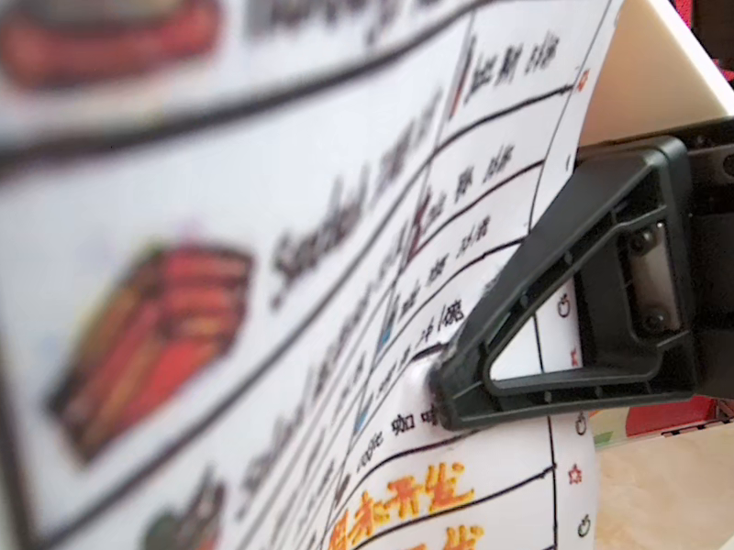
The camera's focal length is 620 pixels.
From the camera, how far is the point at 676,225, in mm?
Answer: Roughly 151 millimetres
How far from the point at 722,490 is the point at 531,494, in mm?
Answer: Roughly 603 millimetres
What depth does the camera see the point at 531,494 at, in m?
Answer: Roughly 0.161 metres
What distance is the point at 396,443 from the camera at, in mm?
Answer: Roughly 148 millimetres
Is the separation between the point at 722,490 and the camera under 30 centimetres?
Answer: No
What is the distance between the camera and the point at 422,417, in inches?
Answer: Roughly 5.8 inches
